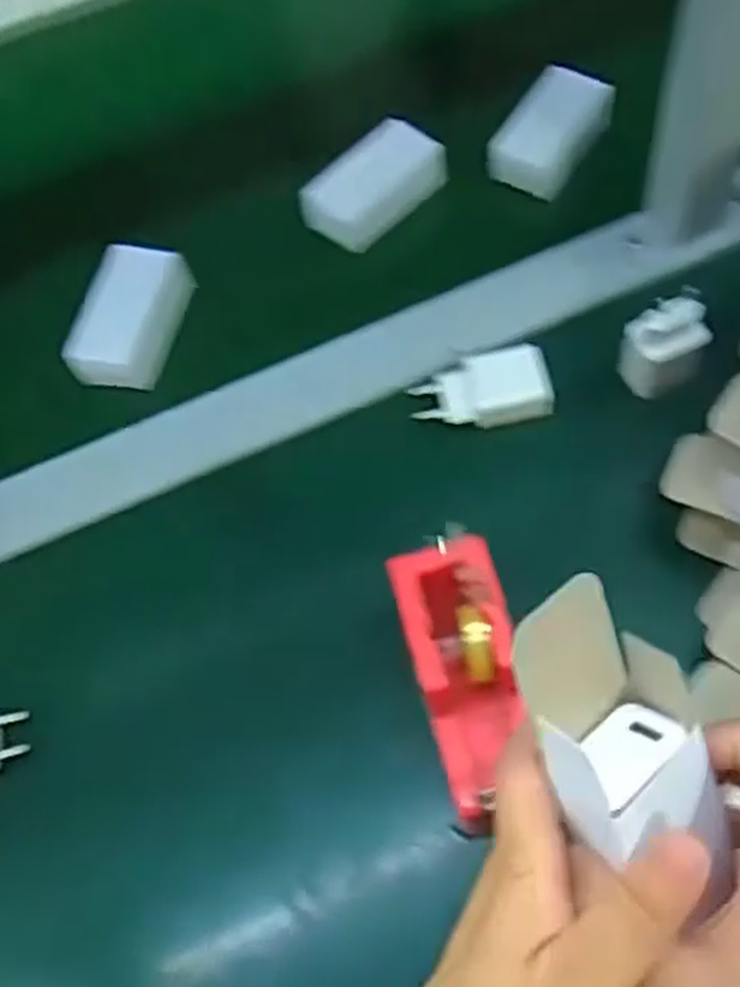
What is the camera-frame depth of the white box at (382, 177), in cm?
61.9
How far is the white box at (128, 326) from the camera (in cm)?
59.6
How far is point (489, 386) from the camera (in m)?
0.537
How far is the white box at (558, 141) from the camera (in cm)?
63.5
